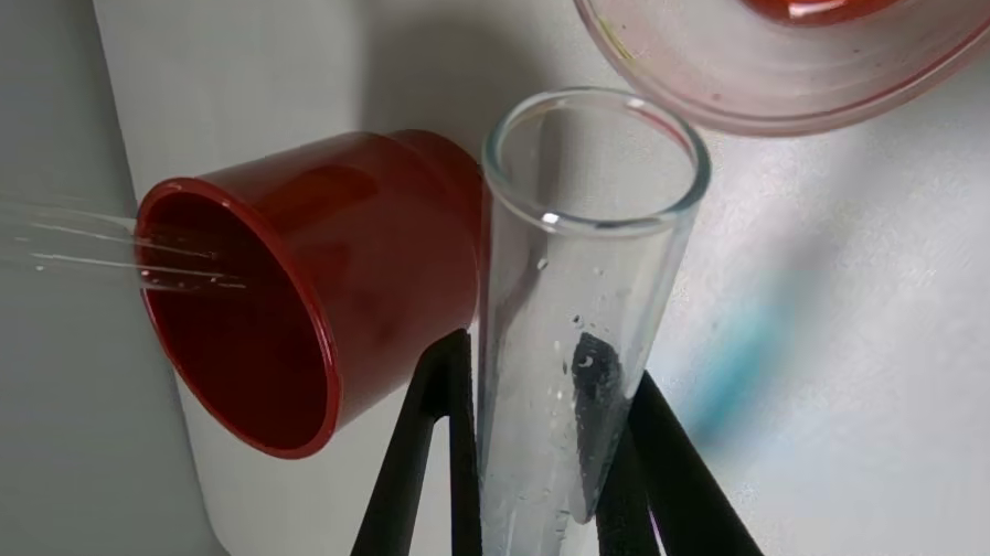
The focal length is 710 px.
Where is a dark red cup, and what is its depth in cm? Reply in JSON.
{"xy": [300, 287], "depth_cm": 16.6}
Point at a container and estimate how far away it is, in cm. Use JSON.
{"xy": [797, 64], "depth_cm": 16.2}
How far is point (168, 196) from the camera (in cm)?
18.4
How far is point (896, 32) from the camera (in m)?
0.147
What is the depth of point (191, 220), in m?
0.202
